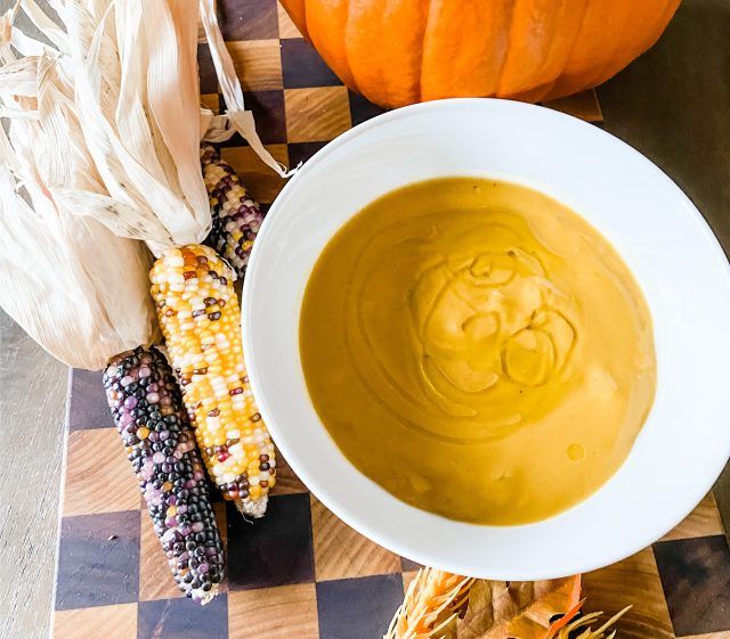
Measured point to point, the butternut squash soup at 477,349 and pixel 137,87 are 207 mm apart.
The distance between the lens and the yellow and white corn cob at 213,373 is 636 mm.
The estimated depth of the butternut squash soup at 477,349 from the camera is 621 mm.
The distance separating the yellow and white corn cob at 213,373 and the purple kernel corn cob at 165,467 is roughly 52 mm.
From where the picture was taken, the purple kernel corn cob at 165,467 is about 619 mm away.
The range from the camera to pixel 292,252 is 607 mm.
